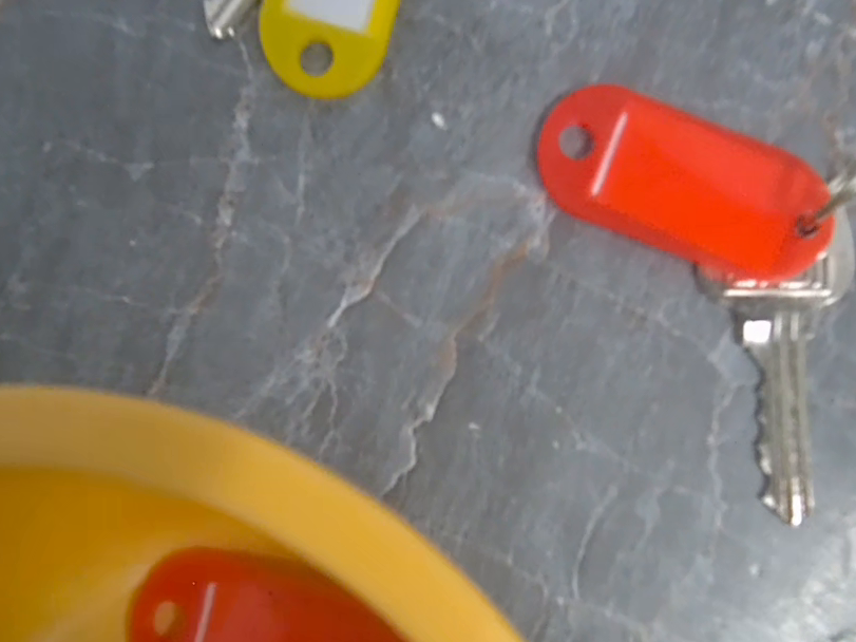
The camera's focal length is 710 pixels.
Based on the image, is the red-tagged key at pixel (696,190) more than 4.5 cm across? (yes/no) No.
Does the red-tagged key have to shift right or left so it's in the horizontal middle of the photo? left
